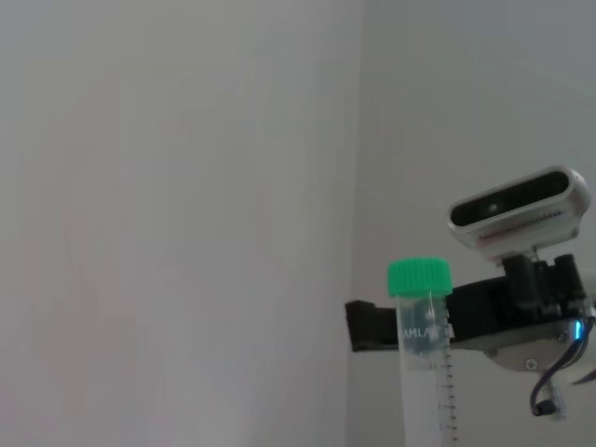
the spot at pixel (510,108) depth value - 88.6 cm
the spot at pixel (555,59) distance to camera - 86.0 cm
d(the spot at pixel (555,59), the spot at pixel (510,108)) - 9.3 cm
